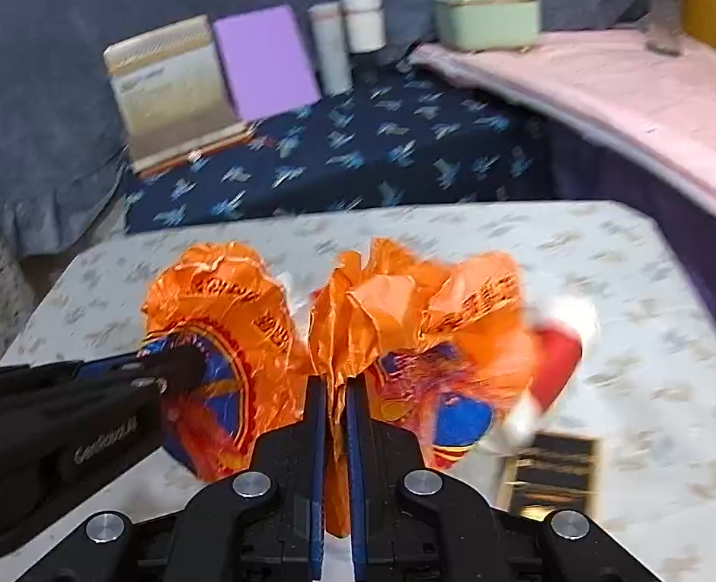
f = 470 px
Prompt: Which lies at the greater depth: the spot at pixel column 215, row 46 or the spot at pixel column 160, row 456?
Response: the spot at pixel column 215, row 46

Prompt: In terms of distance from the camera, does the spot at pixel column 234, row 550 exceed the spot at pixel column 129, row 36? Answer yes or no.
Response: no

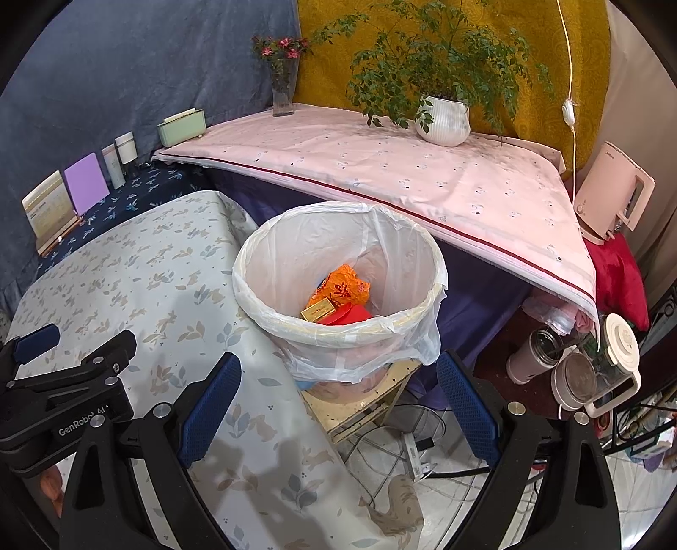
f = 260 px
Prompt: Which lies at the greater depth: the white plastic bag located at column 406, row 254 or the pink-covered shelf located at column 381, row 169?
Response: the pink-covered shelf

Prompt: In terms of distance from the camera, does the green box located at column 182, row 126 exceed the crumpled orange wrapper located at column 343, row 288? Answer yes or no.
Response: yes

